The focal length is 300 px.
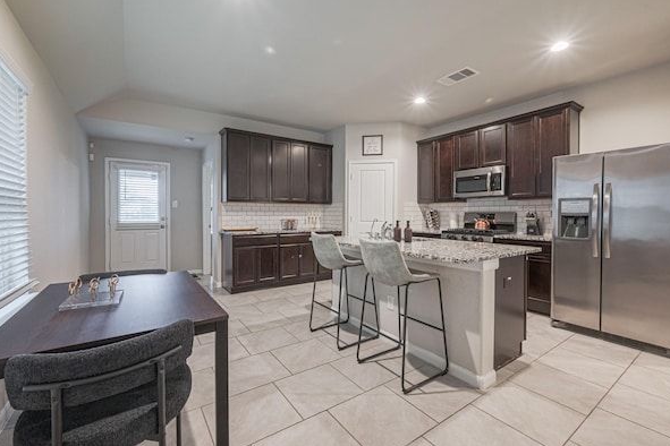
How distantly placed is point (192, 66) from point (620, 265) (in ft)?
15.3

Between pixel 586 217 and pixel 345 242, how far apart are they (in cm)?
240

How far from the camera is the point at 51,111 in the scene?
273 cm

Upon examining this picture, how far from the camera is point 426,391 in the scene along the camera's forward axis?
2059 millimetres

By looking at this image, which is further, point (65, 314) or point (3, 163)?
point (3, 163)

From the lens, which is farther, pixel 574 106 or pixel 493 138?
pixel 493 138

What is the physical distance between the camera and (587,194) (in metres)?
2.91

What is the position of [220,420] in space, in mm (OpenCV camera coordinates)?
(-505, 876, 1368)

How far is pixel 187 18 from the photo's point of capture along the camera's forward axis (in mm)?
2473

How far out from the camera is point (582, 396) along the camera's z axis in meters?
1.98

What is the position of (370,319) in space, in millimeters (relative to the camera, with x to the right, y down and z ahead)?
(357, 968, 3048)

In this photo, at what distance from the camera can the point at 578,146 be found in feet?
11.9

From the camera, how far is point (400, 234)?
3.06 metres

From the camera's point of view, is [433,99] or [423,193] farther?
[423,193]

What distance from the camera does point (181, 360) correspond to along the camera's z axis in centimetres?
114

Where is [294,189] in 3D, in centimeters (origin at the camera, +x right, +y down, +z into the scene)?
(-71, -59, 533)

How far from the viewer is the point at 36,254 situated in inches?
91.0

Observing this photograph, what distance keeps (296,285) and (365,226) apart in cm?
156

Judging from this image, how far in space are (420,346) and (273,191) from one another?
3487 mm

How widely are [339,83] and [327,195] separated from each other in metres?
2.35

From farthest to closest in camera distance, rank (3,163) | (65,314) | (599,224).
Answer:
(599,224), (3,163), (65,314)

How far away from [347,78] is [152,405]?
349cm

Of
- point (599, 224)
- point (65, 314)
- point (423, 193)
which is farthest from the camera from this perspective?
point (423, 193)
